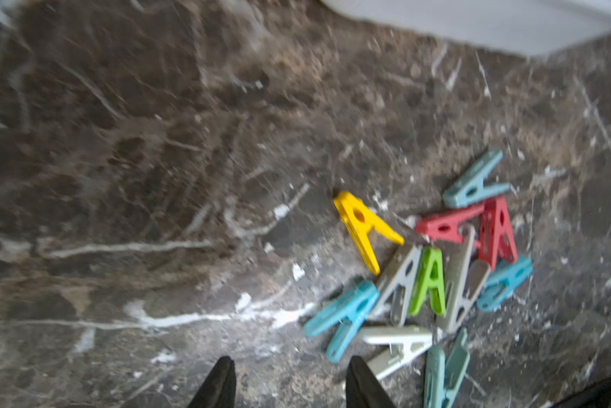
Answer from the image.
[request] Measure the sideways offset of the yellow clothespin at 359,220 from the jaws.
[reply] Right 46 mm.
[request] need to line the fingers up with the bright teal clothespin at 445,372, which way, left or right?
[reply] Right.
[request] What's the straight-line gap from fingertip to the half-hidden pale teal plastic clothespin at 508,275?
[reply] 211 mm.
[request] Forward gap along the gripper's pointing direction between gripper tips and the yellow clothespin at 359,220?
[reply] 88 mm.
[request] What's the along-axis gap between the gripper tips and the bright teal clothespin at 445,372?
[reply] 75 mm.
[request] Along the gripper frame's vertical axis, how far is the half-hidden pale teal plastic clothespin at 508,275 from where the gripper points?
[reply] Down 38 mm.
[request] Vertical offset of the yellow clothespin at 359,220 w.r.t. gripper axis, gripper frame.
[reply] Up 17 mm.
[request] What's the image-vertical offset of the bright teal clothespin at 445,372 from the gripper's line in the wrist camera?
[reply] Down 108 mm.
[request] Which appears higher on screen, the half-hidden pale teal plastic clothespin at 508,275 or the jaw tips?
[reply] The half-hidden pale teal plastic clothespin at 508,275.
